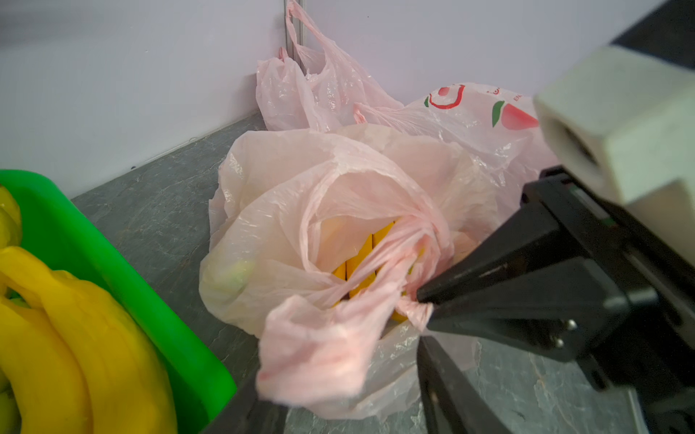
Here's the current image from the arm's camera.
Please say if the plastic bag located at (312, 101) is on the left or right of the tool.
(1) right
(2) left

(2)

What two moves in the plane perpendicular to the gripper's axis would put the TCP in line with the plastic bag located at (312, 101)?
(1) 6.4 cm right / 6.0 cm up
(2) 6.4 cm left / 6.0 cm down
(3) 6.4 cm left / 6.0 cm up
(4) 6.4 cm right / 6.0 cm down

(3)

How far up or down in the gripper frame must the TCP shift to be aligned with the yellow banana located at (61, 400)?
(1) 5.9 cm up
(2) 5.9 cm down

(2)

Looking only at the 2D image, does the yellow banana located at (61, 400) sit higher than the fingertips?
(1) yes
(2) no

(2)

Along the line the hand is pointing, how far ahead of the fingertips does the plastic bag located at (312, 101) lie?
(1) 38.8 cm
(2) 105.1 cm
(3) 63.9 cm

(1)

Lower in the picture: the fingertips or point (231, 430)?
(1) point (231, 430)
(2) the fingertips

(1)

